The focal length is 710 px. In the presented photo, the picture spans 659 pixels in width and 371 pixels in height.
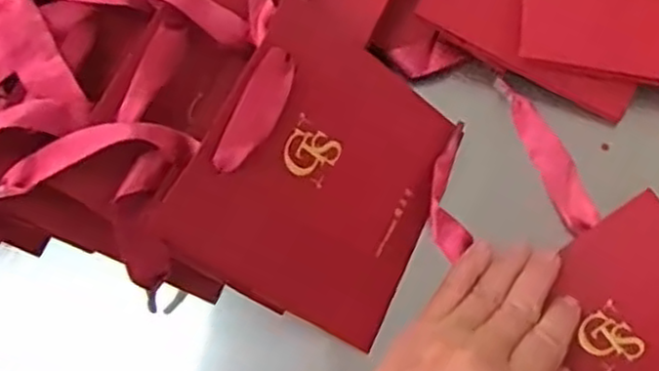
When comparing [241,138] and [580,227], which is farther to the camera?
[580,227]

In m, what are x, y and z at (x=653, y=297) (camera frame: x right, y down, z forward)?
(0.174, 0.060, 0.376)

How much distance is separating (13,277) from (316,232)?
2.777 ft

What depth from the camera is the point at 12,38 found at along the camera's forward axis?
33.6 cm

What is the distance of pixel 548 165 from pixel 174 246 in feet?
0.699

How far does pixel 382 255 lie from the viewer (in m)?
0.382

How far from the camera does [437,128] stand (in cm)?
40.3

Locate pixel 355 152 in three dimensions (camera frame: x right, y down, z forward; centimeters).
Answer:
(1.4, -1.7, 36.9)

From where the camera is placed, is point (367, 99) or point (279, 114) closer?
point (279, 114)

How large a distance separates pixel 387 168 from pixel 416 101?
4.5 cm

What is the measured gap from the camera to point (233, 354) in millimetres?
1317

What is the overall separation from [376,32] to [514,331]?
7.34 inches

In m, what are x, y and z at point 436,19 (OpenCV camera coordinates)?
(0.064, -0.099, 0.420)

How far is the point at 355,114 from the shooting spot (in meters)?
0.369

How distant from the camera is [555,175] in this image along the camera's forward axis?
0.402 metres

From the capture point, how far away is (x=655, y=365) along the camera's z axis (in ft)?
1.192

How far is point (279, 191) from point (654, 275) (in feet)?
0.683

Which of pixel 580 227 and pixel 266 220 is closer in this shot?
pixel 266 220

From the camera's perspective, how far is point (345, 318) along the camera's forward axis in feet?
1.232

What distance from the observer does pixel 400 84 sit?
1.281ft

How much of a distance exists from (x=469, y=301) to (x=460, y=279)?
0.042ft
